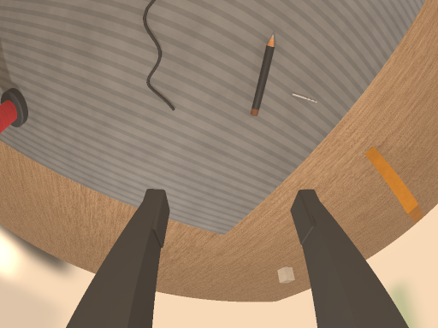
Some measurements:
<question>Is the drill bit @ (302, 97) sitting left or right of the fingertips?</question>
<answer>right</answer>
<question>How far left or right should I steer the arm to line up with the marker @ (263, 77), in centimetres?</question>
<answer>5.8 centimetres right</answer>
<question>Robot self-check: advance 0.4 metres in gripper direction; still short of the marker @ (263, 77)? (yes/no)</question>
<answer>no</answer>
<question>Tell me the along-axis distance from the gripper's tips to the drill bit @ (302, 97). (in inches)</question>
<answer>about 8.6 inches</answer>
